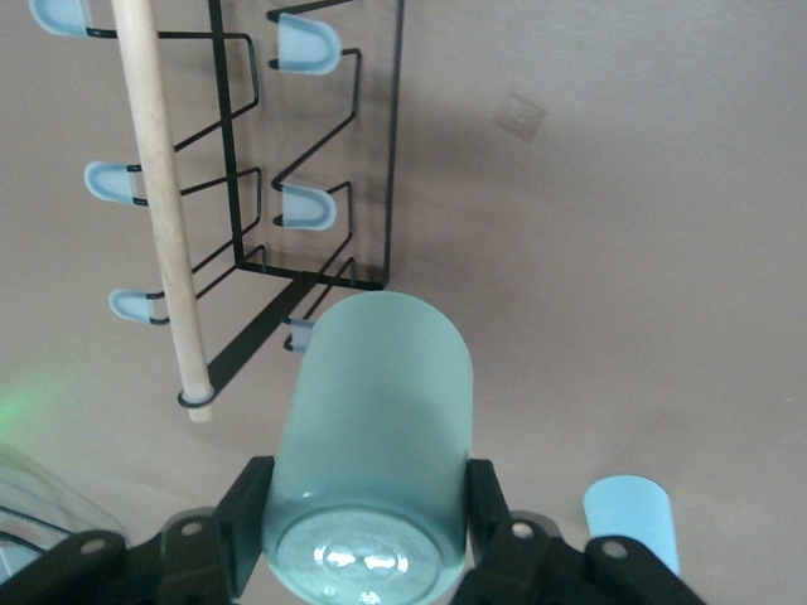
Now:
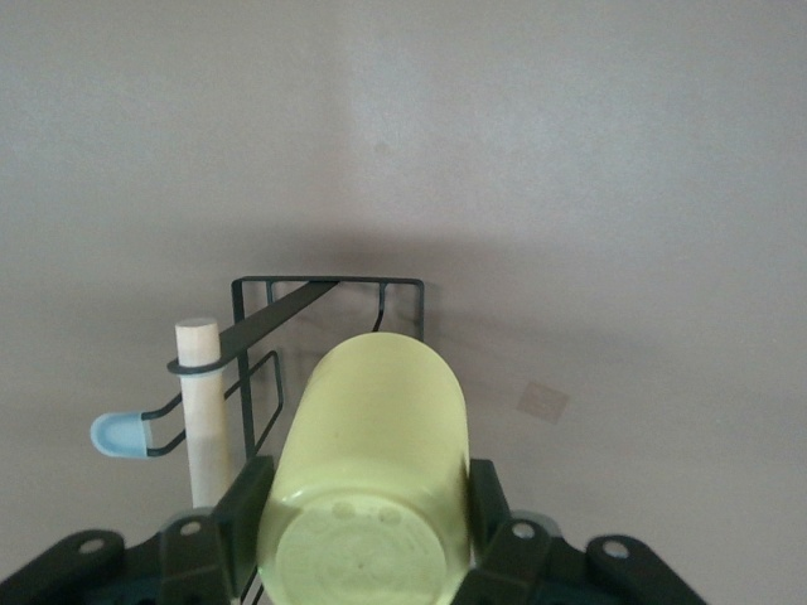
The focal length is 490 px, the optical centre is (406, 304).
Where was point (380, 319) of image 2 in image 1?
[357, 4]
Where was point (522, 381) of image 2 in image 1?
[500, 89]
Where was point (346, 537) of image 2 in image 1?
moved
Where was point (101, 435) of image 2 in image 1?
[35, 3]
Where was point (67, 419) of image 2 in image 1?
[56, 113]
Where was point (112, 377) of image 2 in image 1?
[93, 67]
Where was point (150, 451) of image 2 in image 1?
[88, 29]
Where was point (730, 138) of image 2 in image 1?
out of view
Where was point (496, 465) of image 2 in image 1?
[464, 184]
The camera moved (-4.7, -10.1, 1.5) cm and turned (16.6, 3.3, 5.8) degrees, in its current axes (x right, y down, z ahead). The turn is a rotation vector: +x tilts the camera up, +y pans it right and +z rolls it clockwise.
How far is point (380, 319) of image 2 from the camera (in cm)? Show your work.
Match in image 1: (357, 4)
Lens distortion: small
Without the rotation = (357, 4) rotated by (-16.6, -3.3, -5.8) degrees = (315, 179)
Shift in y = 179 - 319 = -140 px
Pixels from centre = 179 - 304 = -125 px
Depth = (focal length * move down - pixels from centre * move ahead) / shift = (490 * (-10.1) - (-125) * 1.5) / (-140) = (-4949 - (-187.5)) / (-140) = -4761.5 / (-140) = 34.0 cm
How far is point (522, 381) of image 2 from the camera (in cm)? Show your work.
Match in image 1: (500, 89)
Lens distortion: small
Without the rotation = (500, 89) rotated by (-16.6, -3.3, -5.8) degrees = (451, 238)
Shift in y = 238 - 381 = -143 px
Pixels from centre = 238 - 304 = -66 px
Depth = (focal length * move down - pixels from centre * move ahead) / shift = (490 * (-10.1) - (-66) * 1.5) / (-143) = (-4949 - (-99)) / (-143) = -4850 / (-143) = 33.9 cm
